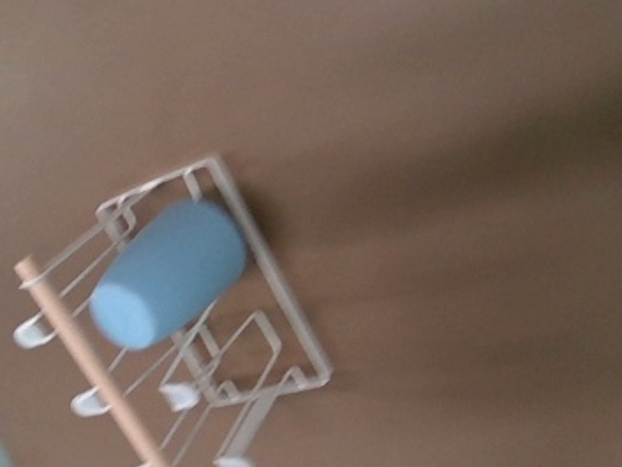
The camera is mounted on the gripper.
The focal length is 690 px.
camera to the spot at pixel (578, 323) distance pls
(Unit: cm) 52.2 cm
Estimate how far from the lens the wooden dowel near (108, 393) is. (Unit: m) 0.469 m
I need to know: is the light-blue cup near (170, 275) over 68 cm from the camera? no
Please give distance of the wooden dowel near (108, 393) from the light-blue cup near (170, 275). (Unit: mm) 95 mm
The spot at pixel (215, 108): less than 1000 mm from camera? yes
